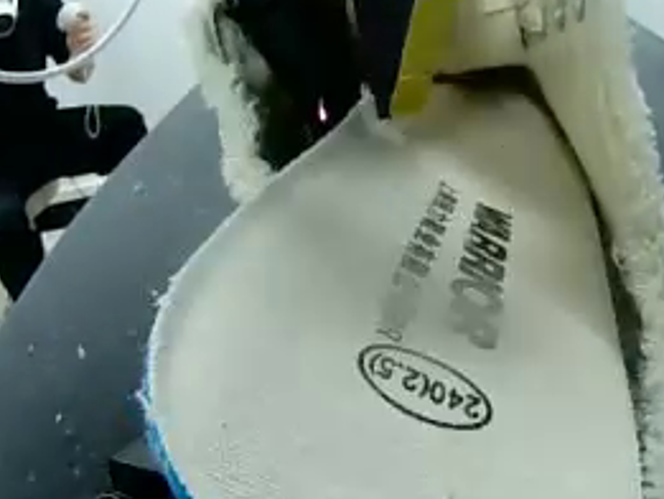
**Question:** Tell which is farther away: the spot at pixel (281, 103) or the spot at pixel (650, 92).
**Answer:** The spot at pixel (650, 92)

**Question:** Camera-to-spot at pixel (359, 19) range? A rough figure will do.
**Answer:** Around 116 millimeters

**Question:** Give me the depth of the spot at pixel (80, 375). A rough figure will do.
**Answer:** Around 168 millimeters

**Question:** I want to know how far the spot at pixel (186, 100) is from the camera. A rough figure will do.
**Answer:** Around 401 millimeters

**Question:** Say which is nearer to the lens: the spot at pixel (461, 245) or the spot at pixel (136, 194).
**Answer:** The spot at pixel (461, 245)

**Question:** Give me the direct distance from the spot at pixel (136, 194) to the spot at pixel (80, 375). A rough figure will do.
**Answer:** Around 127 millimeters

